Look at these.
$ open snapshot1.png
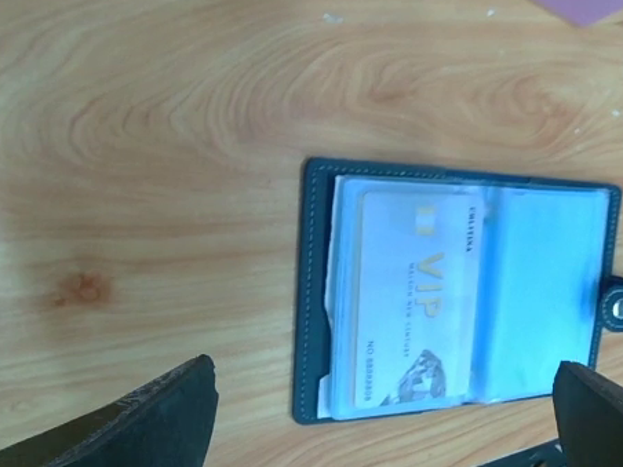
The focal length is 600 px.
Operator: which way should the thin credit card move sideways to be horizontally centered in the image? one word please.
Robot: left
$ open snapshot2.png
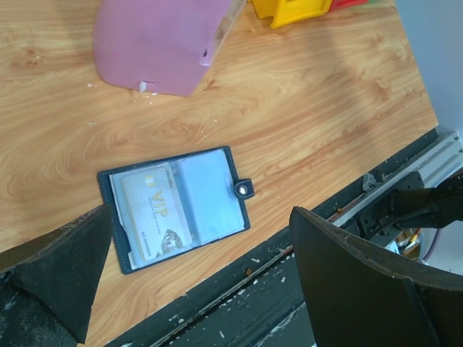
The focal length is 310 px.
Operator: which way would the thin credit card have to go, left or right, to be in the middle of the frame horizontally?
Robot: right
